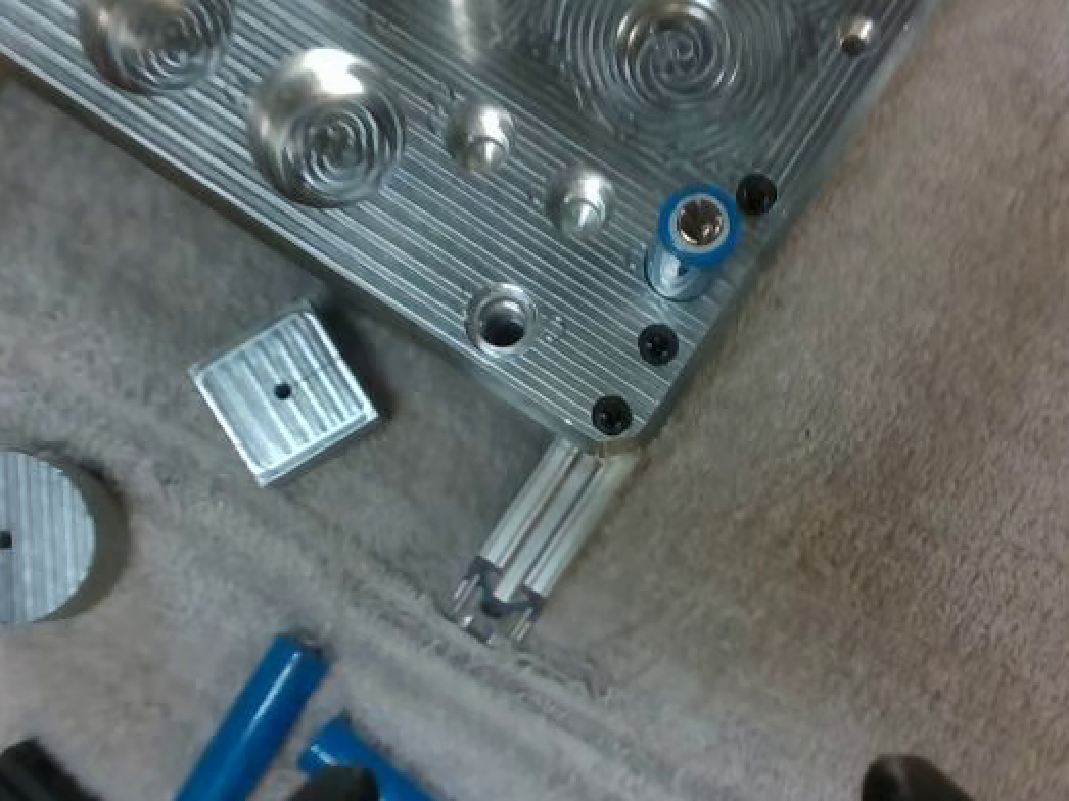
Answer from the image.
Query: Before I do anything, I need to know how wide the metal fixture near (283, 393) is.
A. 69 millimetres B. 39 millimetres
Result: B
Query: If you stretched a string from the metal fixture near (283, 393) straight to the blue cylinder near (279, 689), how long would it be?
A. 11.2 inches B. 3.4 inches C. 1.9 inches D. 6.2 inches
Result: B
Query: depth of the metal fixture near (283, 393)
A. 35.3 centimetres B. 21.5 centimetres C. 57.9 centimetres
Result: A
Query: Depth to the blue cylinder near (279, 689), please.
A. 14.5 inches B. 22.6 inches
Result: A
